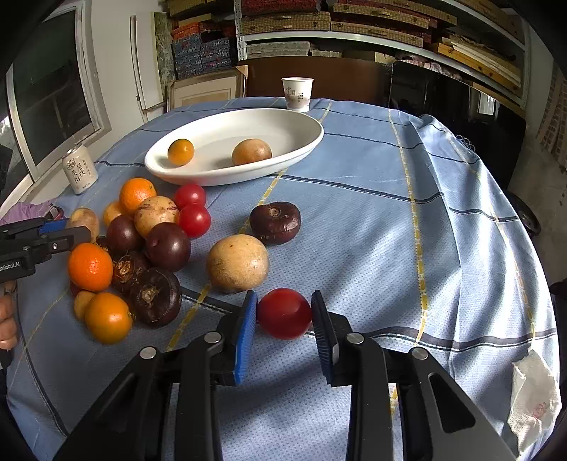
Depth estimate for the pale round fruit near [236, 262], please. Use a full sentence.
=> The pale round fruit near [236, 262] lies at roughly 13.6 cm from the camera.
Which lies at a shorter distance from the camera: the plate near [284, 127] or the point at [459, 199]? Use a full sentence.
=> The nearer to the camera, of the plate near [284, 127] and the point at [459, 199], is the point at [459, 199].
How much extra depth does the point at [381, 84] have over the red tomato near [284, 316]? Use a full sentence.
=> The additional distance from the camera to the point at [381, 84], beyond the red tomato near [284, 316], is 78.0 cm.
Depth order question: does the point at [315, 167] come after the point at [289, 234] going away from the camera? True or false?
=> True
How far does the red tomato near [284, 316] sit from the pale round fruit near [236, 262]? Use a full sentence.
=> The actual distance between the pale round fruit near [236, 262] and the red tomato near [284, 316] is close to 4.5 cm.
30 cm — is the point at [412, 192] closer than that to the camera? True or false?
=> True
